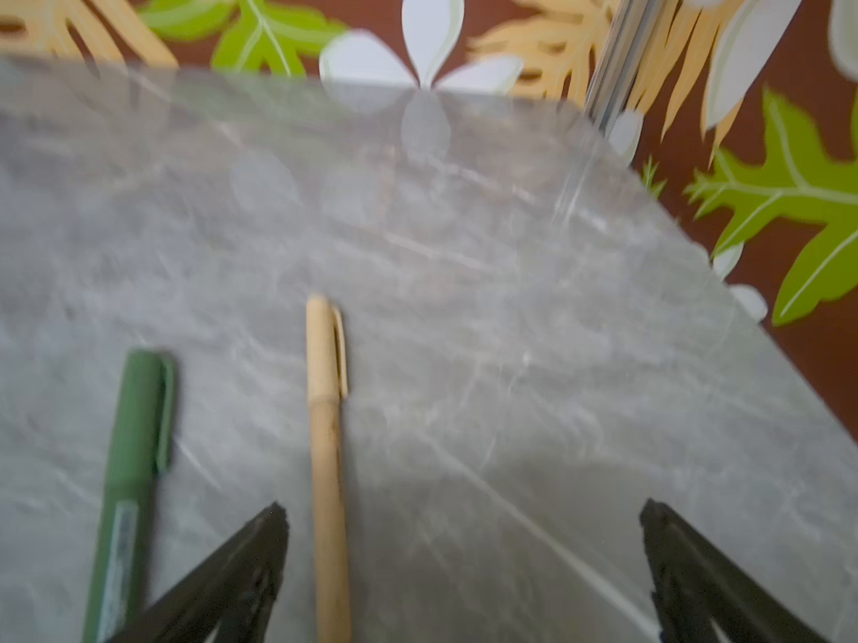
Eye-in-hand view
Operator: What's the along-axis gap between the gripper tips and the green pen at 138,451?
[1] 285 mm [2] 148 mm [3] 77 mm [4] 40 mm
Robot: [4] 40 mm
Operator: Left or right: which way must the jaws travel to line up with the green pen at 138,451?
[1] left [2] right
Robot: [1] left
